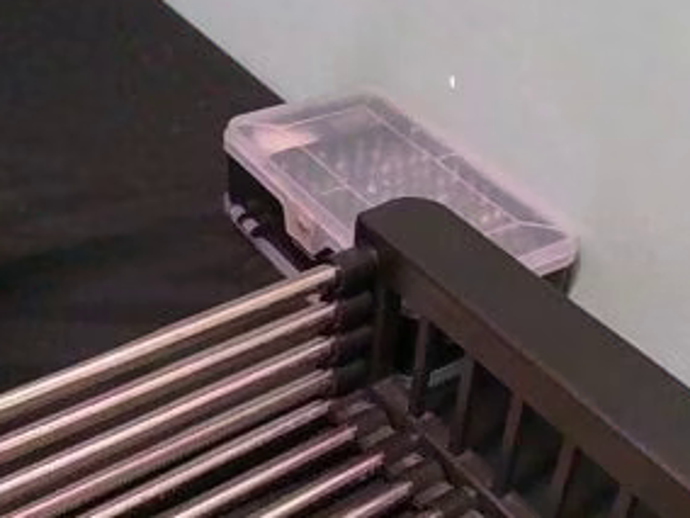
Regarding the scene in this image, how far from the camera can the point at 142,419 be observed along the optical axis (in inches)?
12.31

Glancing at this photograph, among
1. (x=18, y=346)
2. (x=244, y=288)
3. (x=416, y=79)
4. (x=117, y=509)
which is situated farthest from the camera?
(x=416, y=79)

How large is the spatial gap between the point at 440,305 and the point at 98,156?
285 mm

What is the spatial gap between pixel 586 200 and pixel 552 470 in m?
0.133

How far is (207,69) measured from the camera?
0.628 meters

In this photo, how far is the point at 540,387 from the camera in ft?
0.914

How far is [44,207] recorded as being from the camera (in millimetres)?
493

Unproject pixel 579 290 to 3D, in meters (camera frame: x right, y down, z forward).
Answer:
(0.104, 0.014, 0.415)

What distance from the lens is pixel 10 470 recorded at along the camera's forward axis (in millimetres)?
294

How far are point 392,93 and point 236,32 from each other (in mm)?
177

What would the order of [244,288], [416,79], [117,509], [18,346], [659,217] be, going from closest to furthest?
[117,509]
[659,217]
[18,346]
[244,288]
[416,79]

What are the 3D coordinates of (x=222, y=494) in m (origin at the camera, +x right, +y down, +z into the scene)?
(-0.042, 0.081, 0.329)

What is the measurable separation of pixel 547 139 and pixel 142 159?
0.759ft

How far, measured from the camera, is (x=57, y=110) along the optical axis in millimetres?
577

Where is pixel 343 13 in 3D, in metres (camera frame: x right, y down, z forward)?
(0.001, -0.130, 0.526)

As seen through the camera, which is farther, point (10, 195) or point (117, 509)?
point (10, 195)

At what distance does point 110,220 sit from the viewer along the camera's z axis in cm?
48.7

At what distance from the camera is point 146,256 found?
0.463 m

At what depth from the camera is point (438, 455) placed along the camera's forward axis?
1.114 ft

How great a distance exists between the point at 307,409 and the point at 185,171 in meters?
0.206

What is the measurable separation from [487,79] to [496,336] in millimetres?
181

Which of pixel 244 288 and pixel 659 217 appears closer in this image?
pixel 659 217

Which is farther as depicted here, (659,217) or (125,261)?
(125,261)
